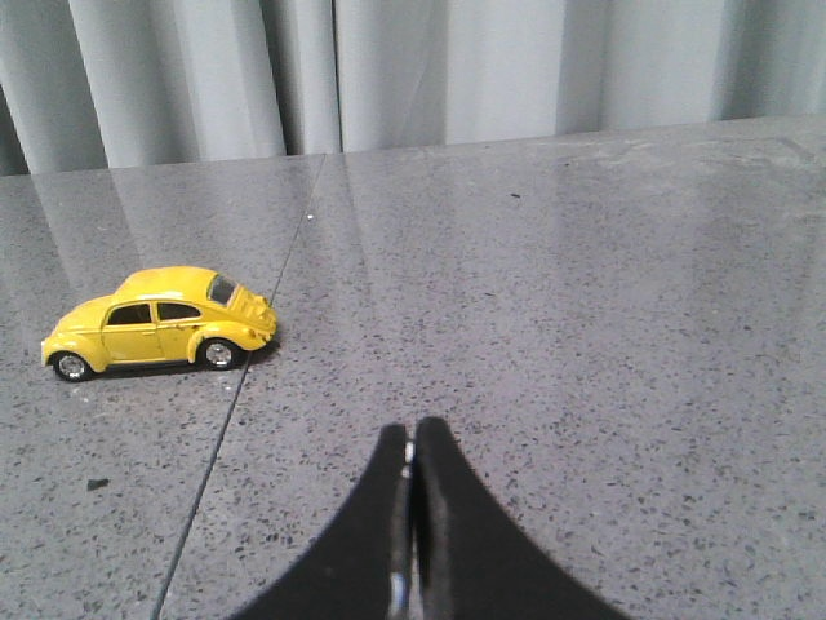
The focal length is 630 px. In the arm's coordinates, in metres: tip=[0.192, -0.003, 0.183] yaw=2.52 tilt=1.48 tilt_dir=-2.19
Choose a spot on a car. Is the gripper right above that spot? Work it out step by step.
Car: at (161, 324)
Spot straight below the gripper: below the image
Gap right in the image ≈ -0.123 m
Gap up in the image ≈ 0.167 m
Image right, in the arm's axes = (cos(yaw), sin(yaw)) = (cos(2.52), sin(2.52)) = (-0.813, 0.582)
Image up, in the arm's axes = (-sin(yaw), cos(yaw)) = (-0.582, -0.813)
Move = gap right × image right + gap up × image up = -0.123 × (-0.813, 0.582) + 0.167 × (-0.582, -0.813) = (0.003, -0.207) m
Target = tip + move = (0.192, -0.003) + (0.003, -0.207) = (0.195, -0.210) m
Length of the move = √(0.003² + (-0.207)²) = 0.207 m
Lined up (within 0.02 m)? 0.207 ≥ 0.02, so no
